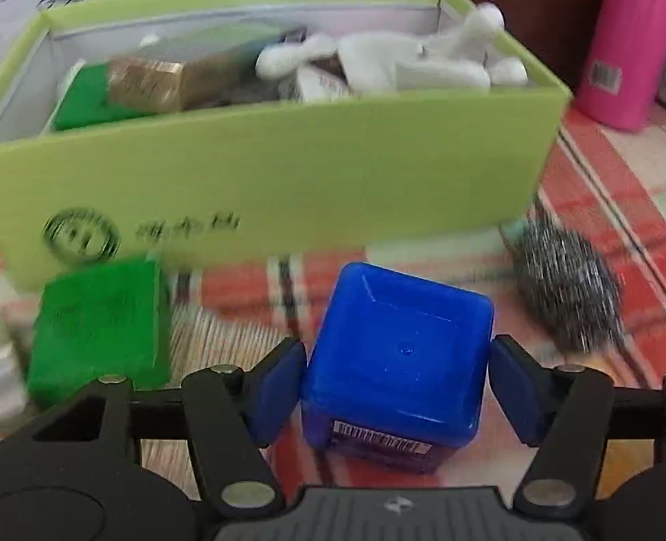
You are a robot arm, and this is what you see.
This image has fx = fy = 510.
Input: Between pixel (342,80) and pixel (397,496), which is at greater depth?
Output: pixel (342,80)
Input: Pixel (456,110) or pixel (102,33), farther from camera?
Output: pixel (102,33)
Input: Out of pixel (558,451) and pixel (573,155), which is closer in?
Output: pixel (558,451)
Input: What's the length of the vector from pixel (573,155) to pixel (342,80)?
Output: 17.6 centimetres
